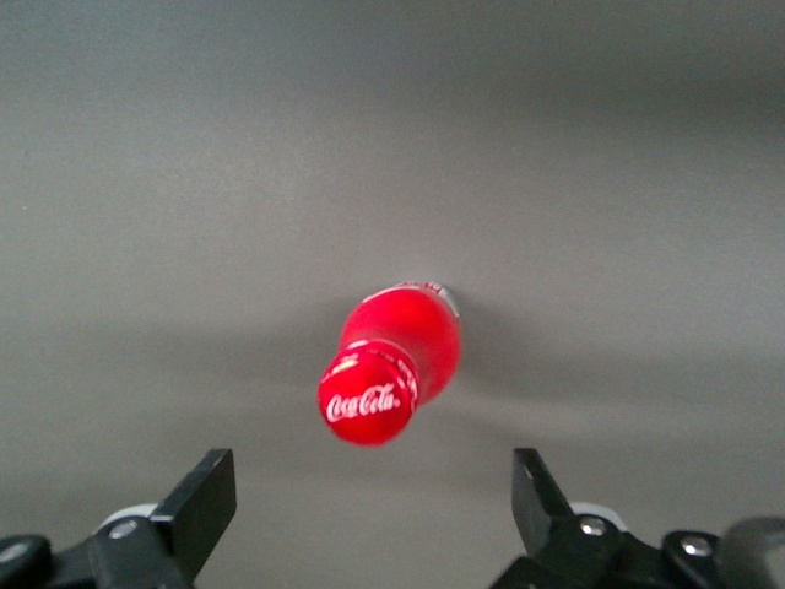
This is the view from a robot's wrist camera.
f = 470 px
| measured fingertip distance to the coke bottle @ (395, 362) (cm) | 4.1 |
